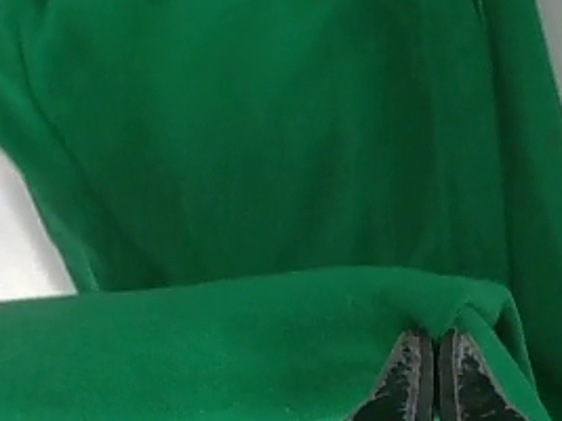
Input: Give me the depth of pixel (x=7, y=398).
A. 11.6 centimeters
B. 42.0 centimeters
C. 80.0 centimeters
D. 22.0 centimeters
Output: D.
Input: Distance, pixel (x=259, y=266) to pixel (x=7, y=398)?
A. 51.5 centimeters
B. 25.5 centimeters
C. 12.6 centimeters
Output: C.
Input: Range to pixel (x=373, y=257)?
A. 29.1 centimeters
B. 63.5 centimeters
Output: A.
